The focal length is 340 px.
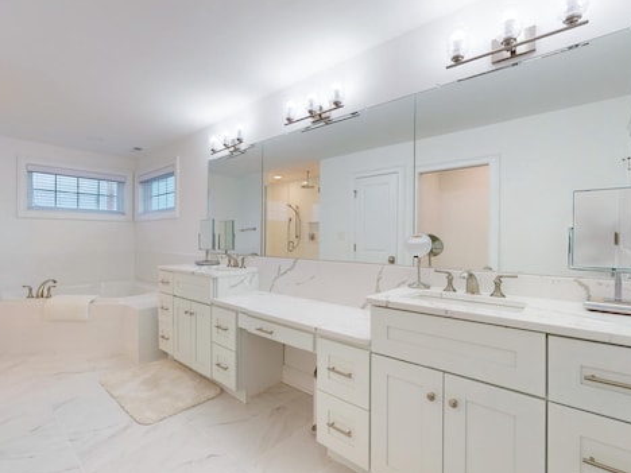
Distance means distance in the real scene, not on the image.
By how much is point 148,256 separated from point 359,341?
3.57 meters

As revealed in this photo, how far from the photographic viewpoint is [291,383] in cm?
258

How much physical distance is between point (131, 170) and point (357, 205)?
3732 millimetres

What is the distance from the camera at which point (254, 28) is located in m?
1.84

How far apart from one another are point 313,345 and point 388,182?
1.05 meters

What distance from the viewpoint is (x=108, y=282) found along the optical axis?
166 inches

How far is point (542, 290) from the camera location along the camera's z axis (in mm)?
1595

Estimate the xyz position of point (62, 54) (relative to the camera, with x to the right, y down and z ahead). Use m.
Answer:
(-1.61, -1.16, 1.97)

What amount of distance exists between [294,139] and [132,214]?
314 cm

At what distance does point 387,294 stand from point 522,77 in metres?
1.18

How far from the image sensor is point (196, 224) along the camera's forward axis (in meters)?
3.44

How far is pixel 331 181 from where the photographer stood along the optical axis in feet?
7.70

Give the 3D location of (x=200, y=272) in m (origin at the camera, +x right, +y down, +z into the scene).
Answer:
(-0.90, 0.28, 2.51)

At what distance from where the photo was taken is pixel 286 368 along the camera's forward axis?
2.61 m

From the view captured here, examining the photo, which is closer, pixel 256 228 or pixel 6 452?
pixel 6 452

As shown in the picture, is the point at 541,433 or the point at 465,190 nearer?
the point at 541,433

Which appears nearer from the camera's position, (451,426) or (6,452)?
(451,426)

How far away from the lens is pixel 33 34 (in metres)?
1.75

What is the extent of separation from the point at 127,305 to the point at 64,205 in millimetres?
1863

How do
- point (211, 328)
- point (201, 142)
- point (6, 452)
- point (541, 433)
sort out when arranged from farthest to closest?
point (201, 142) > point (211, 328) > point (6, 452) > point (541, 433)

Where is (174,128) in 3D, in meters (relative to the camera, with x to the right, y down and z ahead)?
(-1.49, -1.13, 3.38)

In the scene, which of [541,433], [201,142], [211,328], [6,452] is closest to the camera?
[541,433]

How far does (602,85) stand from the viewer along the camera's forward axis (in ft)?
4.90
